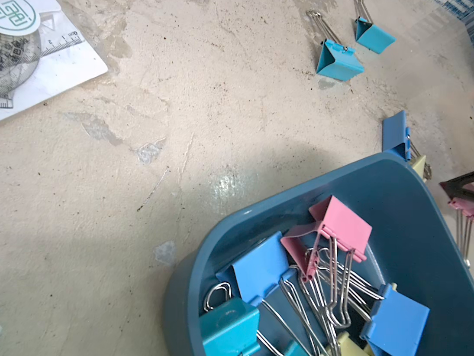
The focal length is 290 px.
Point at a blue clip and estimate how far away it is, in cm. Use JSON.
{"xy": [393, 331], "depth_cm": 21.2}
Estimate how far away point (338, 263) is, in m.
0.244
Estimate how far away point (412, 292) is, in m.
0.251
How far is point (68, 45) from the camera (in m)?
0.194
